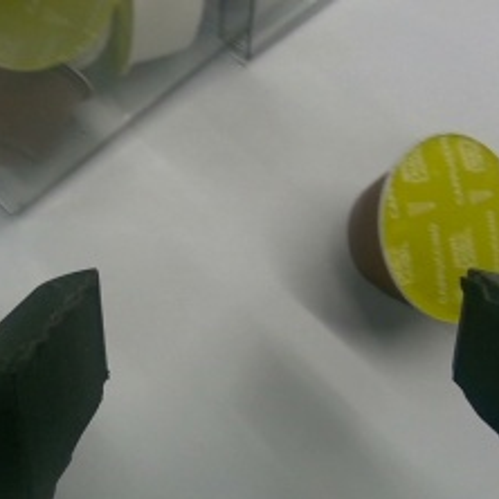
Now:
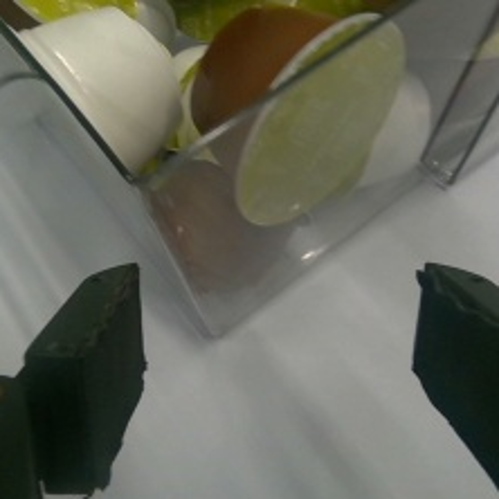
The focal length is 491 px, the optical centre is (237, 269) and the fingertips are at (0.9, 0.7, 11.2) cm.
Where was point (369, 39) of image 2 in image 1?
out of view
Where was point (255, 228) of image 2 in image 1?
[4, 72]
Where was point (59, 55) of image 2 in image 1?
out of view
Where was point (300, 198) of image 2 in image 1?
[46, 39]
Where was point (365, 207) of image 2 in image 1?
[162, 81]
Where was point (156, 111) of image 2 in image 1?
out of view
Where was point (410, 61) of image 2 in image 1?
out of view
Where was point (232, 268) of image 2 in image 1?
[14, 136]
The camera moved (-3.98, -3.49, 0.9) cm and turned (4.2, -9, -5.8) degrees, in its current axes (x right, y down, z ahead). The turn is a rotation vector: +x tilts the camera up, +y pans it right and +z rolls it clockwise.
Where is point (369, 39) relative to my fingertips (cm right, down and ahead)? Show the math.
Same point in image 1: out of view, so can't triangulate
Estimated depth ≈ 9.4 cm
Right of the camera = (x − centre x) × depth ÷ focal length = (369 − 237) × 9.4 ÷ 491 = 2.5 cm
Down from the camera = (y − centre y) × depth ÷ focal length = (39 − 269) × 9.4 ÷ 491 = -4.4 cm
From the fingertips = (right, down, depth) − fingertips = (2.5, -4.4, 9.4) − (0.9, 0.7, 11.2) = (1.6, -5.1, -1.8) cm
Between the fingers? no
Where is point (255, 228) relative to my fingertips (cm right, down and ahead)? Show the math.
Same point in image 1: (4, 72)
Lens distortion: small
Corrected for the turn = (4, 72) rotated by (-4.2, 9, 5.8) degrees = (114, 105)
Parallax in x = 114 − 255 = -141 px
Pixels from centre = 114 − 237 = -123 px
Depth = (focal length × move right − pixels from centre × move ahead) ÷ parallax = (491 × (-3.98) − (-123) × 0.9) ÷ (-141) = (-1954.18 − (-110.7)) ÷ (-141) = -1843.48 ÷ (-141) = 13.1 cm
Right of the camera = (x − centre x) × depth ÷ focal length = (255 − 237) × 13.1 ÷ 491 = 0.5 cm
Down from the camera = (y − centre y) × depth ÷ focal length = (228 − 269) × 13.1 ÷ 491 = -1.1 cm
From the fingertips = (right, down, depth) − fingertips = (0.5, -1.1, 13.1) − (0.9, 0.7, 11.2) = (-0.4, -1.8, 1.9) cm
Between the fingers? no
